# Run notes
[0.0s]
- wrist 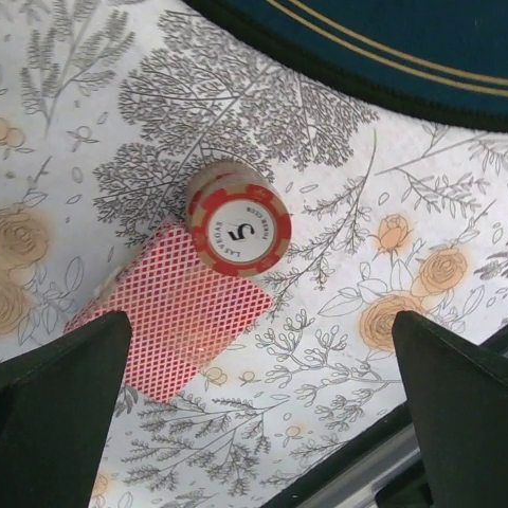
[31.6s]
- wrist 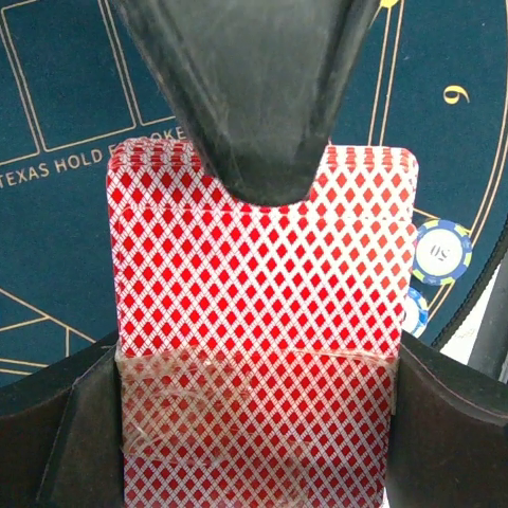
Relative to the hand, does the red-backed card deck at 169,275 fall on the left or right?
left

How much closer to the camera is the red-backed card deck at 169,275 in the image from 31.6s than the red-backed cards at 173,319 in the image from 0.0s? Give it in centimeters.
12.5 centimeters

